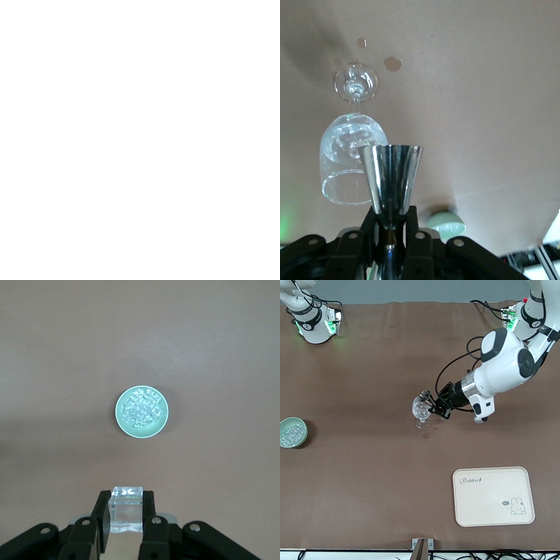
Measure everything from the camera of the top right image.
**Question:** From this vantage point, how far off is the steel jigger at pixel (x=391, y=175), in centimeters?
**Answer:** 12.2 cm

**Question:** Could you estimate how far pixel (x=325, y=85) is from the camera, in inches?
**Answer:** 13.6 in

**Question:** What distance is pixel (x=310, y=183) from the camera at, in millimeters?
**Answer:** 507 mm

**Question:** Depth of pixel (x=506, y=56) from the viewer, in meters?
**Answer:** 0.373 m

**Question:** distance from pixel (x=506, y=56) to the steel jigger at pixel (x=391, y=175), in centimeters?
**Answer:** 33.2 cm

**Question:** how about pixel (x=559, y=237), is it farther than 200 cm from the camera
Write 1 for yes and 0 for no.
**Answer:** 0

